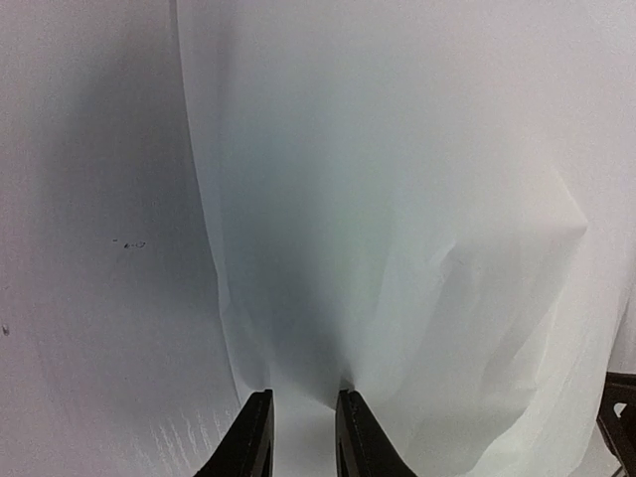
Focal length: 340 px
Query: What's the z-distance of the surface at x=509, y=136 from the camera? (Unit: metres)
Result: 0.115 metres
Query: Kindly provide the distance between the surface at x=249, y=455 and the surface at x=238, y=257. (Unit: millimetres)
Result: 64 millimetres
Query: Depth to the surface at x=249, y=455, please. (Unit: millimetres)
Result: 61 millimetres
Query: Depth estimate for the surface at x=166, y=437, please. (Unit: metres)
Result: 0.103 metres
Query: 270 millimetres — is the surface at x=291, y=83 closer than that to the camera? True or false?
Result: True
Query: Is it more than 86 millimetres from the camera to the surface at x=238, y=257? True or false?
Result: True
